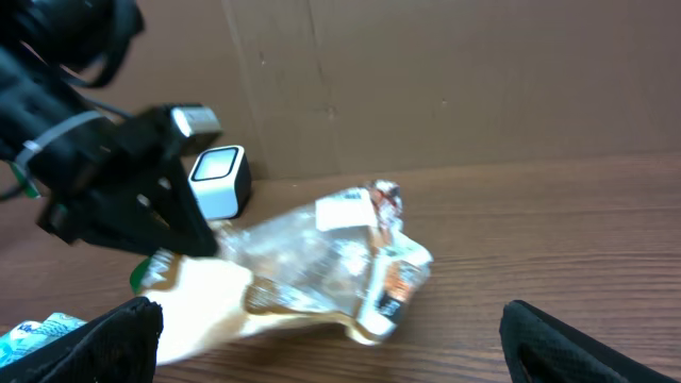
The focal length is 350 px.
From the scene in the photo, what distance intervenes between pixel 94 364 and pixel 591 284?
383 millimetres

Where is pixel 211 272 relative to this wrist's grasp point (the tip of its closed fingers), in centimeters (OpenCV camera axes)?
(-8.4, 2.0, 13.5)

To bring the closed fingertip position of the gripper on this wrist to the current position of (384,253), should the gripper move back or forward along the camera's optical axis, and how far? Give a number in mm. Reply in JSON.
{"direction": "forward", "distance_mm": 147}

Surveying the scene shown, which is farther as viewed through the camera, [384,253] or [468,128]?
[468,128]

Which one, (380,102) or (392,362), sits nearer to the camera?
(392,362)

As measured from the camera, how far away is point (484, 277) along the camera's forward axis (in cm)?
35.3

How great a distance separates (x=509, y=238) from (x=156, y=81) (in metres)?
0.664

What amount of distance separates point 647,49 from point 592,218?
0.267m

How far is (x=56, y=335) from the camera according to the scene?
31.7 centimetres

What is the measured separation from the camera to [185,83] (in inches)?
25.55

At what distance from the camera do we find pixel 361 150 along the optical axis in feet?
2.068

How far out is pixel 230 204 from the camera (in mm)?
556

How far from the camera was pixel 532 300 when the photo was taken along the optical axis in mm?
314

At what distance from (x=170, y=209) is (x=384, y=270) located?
157mm

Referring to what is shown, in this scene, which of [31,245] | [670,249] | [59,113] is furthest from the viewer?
[31,245]

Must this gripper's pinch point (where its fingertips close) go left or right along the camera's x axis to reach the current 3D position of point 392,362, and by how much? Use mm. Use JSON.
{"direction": "right", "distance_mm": 45}

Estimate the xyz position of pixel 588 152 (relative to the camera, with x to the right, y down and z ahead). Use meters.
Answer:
(0.402, -0.060, 0.547)

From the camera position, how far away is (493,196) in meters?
0.490

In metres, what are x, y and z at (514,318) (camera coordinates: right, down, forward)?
(0.045, 0.033, 0.088)

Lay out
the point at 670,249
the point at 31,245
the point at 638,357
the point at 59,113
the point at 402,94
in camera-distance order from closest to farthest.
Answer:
the point at 59,113 < the point at 638,357 < the point at 670,249 < the point at 402,94 < the point at 31,245

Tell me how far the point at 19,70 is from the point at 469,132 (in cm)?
55.3

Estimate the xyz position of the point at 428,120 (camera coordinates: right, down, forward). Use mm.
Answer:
(153, -117, 580)

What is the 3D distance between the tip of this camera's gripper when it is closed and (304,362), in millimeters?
234

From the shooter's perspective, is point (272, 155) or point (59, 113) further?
point (272, 155)

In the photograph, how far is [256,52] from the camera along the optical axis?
1.940ft

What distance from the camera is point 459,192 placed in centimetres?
51.9

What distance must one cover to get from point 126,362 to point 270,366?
9.67 inches
